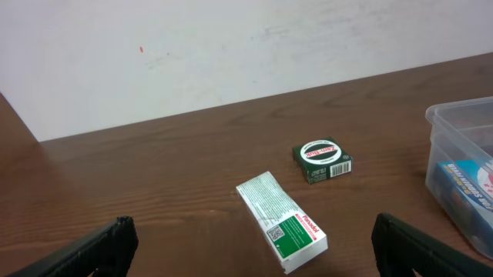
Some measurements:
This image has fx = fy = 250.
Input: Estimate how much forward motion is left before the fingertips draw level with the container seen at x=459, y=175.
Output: 13.2 cm.
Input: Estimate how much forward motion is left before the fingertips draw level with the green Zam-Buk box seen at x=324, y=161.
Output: 21.7 cm.
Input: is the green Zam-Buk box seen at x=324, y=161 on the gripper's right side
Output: Yes.
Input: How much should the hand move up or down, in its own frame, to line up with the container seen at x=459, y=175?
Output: 6.7 cm down.
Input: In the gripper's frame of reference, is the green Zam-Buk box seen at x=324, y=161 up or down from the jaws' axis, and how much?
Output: 10.2 cm down.
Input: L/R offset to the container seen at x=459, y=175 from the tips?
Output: 20.8 cm right.
